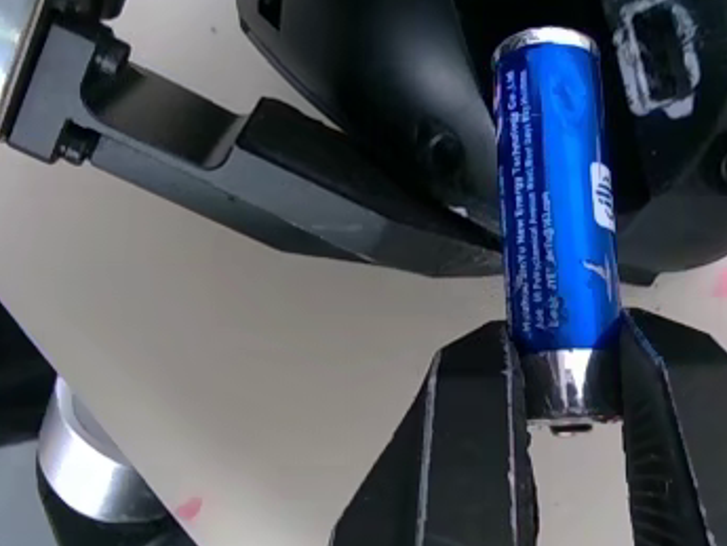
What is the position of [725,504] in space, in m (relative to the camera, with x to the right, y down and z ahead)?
(0.028, 0.018, 0.061)

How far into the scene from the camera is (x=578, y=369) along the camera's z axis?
0.091 m

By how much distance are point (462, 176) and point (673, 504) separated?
65mm

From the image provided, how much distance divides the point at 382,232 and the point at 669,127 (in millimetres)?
44

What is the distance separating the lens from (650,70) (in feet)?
0.362

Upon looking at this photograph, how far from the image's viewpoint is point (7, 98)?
10.7cm

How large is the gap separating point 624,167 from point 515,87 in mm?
23

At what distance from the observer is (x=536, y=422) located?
0.093 m

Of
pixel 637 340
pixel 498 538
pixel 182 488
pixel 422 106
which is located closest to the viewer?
pixel 498 538

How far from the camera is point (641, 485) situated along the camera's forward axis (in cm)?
7.9

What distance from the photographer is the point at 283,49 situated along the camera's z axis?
0.467 ft

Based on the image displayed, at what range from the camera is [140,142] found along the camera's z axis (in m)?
0.116

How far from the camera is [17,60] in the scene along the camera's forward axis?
10.6 cm

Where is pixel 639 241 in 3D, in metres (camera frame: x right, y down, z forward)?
(0.041, -0.005, 0.120)

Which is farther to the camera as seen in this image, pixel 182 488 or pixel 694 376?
pixel 182 488

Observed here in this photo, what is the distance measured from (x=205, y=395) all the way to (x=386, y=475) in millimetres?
126

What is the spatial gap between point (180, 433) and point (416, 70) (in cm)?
11.2

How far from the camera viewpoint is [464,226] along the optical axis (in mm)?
129

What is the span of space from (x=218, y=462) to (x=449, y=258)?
8.7 centimetres

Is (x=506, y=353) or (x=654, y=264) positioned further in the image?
(x=654, y=264)

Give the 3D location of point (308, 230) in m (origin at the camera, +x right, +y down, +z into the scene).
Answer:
(-0.008, -0.006, 0.124)

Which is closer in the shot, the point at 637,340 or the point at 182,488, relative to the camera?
the point at 637,340

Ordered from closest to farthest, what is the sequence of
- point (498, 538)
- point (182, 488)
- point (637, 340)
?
point (498, 538), point (637, 340), point (182, 488)
